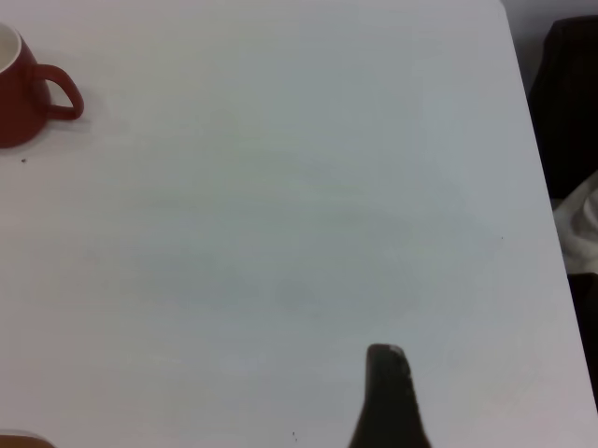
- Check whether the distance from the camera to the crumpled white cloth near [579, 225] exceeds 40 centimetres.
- Yes.
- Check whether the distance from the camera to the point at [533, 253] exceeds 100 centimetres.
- No.
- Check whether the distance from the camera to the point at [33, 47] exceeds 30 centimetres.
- Yes.
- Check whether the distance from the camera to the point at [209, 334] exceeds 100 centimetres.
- No.
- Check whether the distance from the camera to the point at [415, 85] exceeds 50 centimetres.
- Yes.
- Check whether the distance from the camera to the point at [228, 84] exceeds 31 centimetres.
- Yes.
